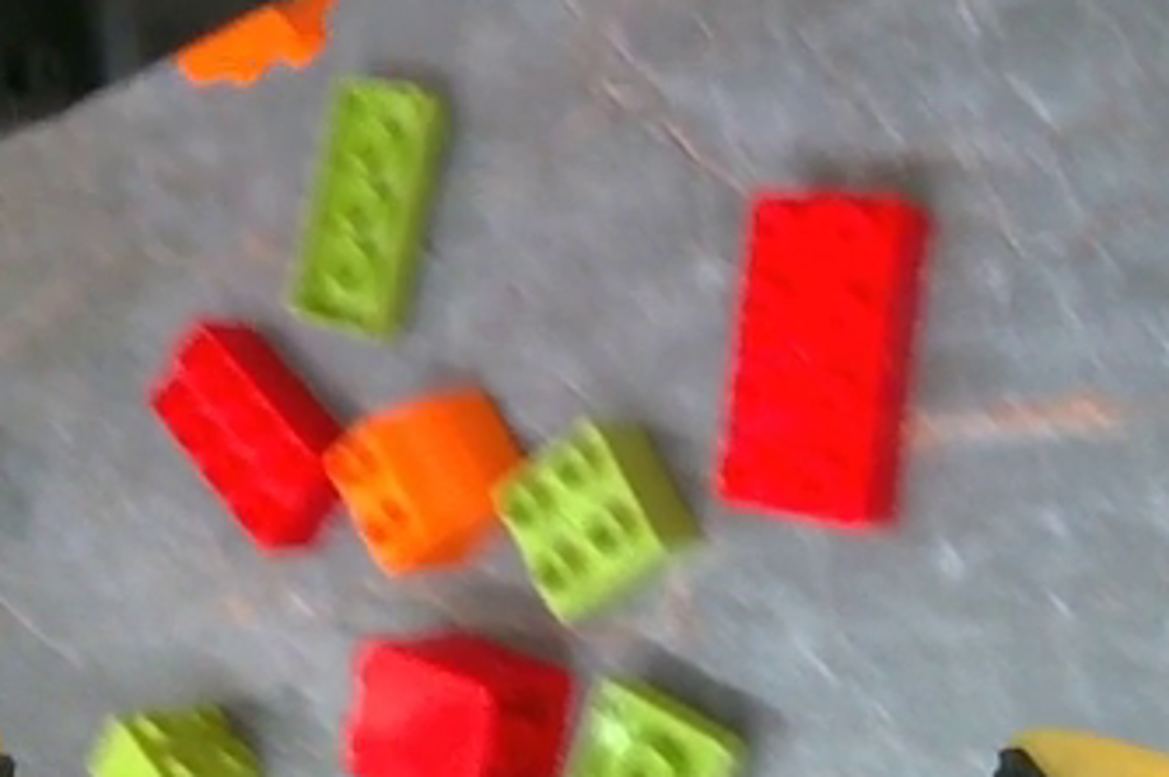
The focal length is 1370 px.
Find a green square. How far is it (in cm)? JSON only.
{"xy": [593, 509], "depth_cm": 29.3}
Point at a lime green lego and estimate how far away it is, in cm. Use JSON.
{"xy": [656, 764], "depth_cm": 28.8}
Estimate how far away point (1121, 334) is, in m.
0.249
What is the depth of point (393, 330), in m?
0.352
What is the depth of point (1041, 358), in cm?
25.8
